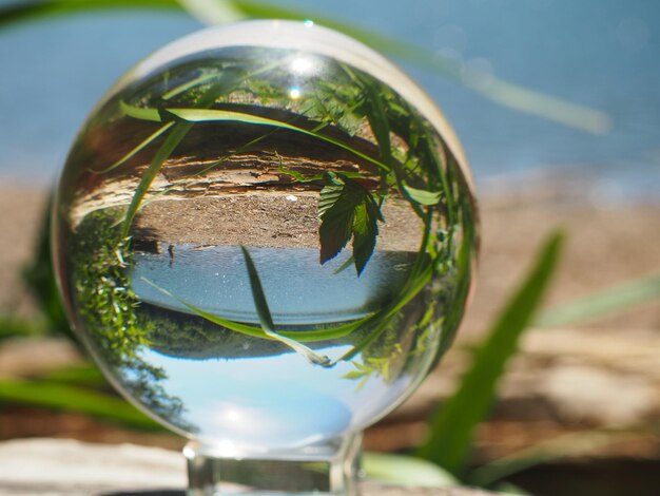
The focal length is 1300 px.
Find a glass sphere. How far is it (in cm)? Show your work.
Pixel: (266, 236)
Endpoints: (263, 21), (269, 449)
Size in pixels = √((269 - 263)² + (449 - 21)²) = 428 px
Actual size ≈ 7.3 cm
Depth = focal length · actual size / size in pixels = 1300 · 7.3 / 428 = 22.2 cm
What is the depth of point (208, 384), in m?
0.23
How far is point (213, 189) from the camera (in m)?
0.22
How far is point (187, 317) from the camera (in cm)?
21.9
